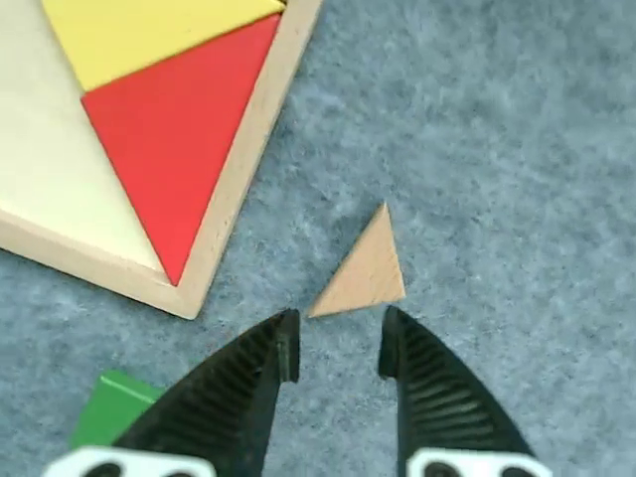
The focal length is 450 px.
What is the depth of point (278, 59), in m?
0.140
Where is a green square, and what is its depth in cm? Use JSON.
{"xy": [110, 422], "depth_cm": 16.5}
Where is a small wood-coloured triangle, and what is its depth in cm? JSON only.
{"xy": [367, 273], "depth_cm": 15.3}
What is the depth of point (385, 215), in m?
0.151
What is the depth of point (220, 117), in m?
0.143
